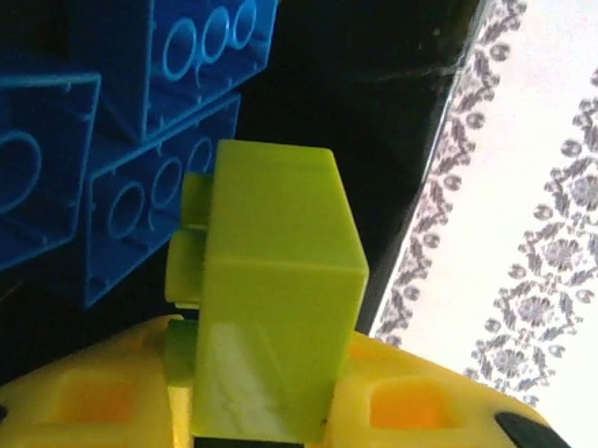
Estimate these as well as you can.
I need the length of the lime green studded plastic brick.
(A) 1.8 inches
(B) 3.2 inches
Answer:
A
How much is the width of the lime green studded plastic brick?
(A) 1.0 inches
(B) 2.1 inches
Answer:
A
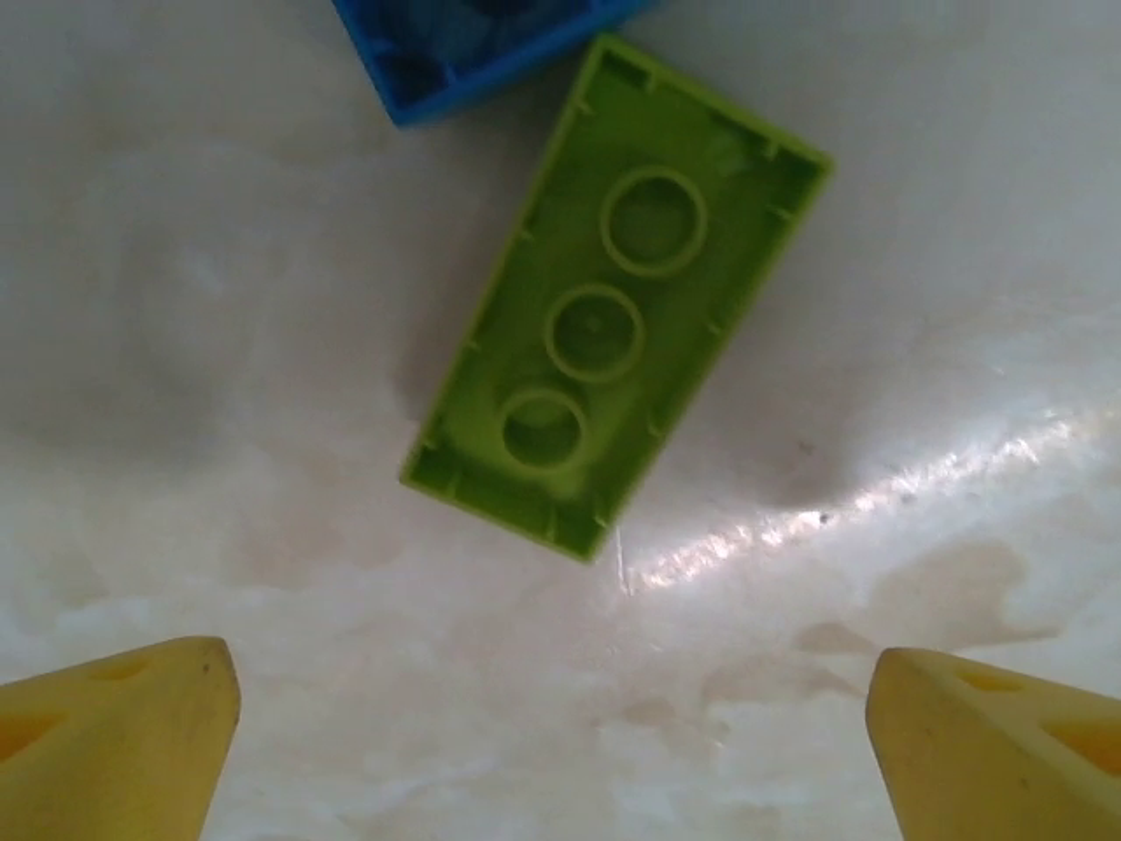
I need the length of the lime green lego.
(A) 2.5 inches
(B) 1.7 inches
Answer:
A
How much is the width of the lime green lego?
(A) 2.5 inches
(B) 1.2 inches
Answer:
B
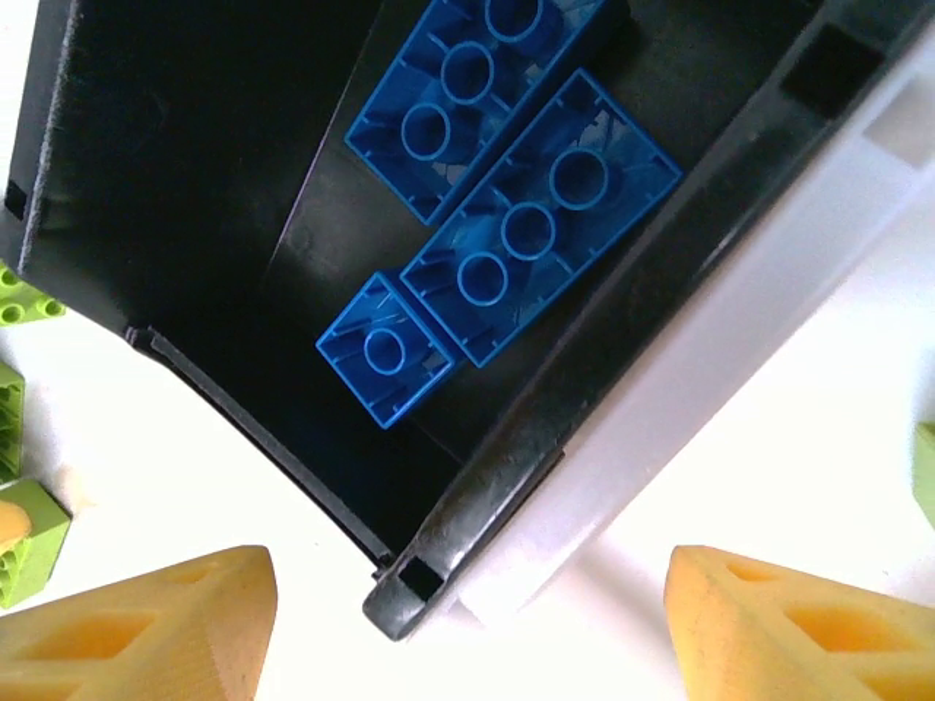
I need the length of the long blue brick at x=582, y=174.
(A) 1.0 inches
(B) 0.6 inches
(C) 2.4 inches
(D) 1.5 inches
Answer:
C
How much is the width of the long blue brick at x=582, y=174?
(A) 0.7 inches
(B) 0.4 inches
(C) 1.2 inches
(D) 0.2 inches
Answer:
C
